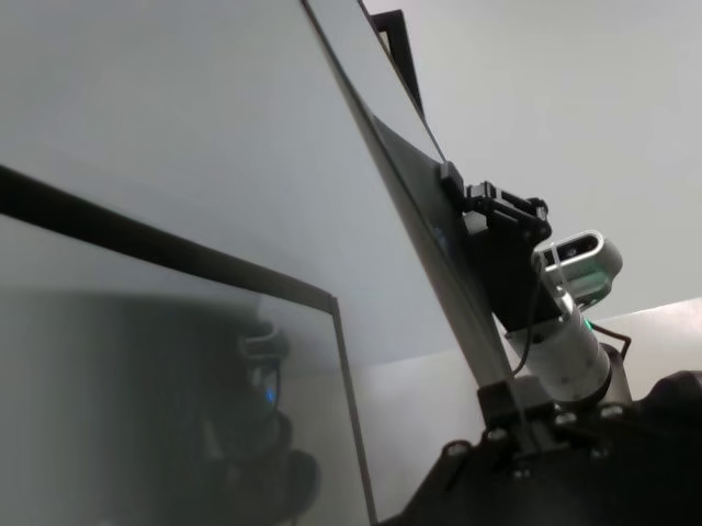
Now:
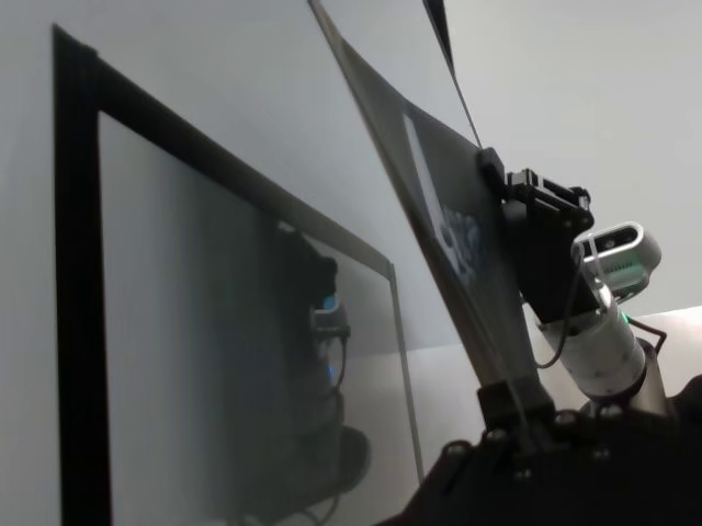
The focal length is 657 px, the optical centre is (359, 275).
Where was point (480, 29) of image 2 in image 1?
[445, 35]
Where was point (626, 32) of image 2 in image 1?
[587, 33]
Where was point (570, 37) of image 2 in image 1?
[533, 40]
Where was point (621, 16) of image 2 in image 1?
[581, 18]
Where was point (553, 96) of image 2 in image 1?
[518, 100]
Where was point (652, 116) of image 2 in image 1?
[615, 115]
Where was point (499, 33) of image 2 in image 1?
[463, 39]
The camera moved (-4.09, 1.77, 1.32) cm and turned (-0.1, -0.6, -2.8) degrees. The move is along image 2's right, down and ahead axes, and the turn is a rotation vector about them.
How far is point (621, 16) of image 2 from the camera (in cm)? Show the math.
Match in image 1: (581, 18)
Lens distortion: small
Without the rotation = (581, 18) rotated by (0.1, 0.6, 2.8) degrees = (601, 27)
Shift in x = 601 - 621 = -20 px
Pixels from centre = 601 - 359 = 242 px
Depth = (focal length * move right - pixels from centre * move ahead) / shift = (657 * (-4.09) - 242 * 1.32) / (-20) = (-2687.13 - 319.44) / (-20) = -3006.57 / (-20) = 150.3 cm
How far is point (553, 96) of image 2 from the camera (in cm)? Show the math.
Match in image 1: (518, 100)
Lens distortion: small
Without the rotation = (518, 100) rotated by (0.1, 0.6, 2.8) degrees = (534, 106)
Shift in x = 534 - 553 = -19 px
Pixels from centre = 534 - 359 = 175 px
Depth = (focal length * move right - pixels from centre * move ahead) / shift = (657 * (-4.09) - 175 * 1.32) / (-19) = (-2687.13 - 231) / (-19) = -2918.13 / (-19) = 153.6 cm
